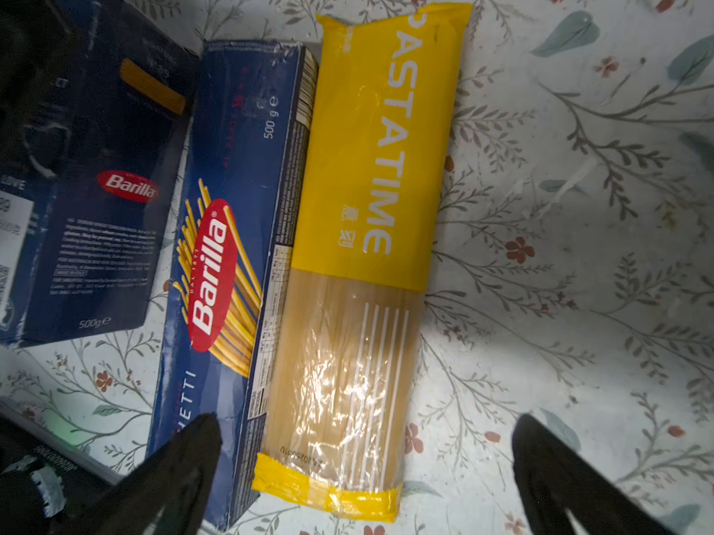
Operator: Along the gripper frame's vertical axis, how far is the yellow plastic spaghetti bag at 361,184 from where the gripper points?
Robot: up: 4.8 cm
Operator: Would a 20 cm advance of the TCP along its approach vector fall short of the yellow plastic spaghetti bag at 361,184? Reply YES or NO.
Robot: NO
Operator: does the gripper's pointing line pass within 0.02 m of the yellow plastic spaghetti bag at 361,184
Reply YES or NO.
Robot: NO
